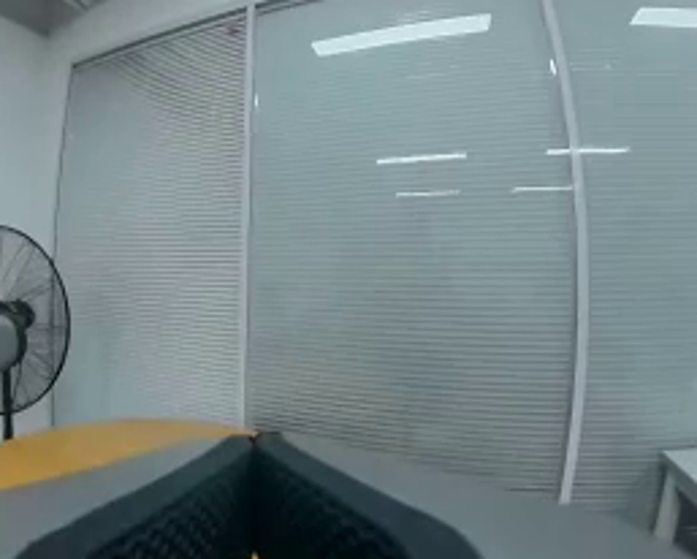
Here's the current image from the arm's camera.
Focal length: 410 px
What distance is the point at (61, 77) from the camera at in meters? Approx. 1.65 meters
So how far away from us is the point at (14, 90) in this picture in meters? Approx. 1.51 meters
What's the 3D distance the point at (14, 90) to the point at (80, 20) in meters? Approx. 0.54 meters
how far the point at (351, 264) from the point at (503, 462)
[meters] Approx. 0.79 meters
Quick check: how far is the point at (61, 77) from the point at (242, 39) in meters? Approx. 1.11 meters
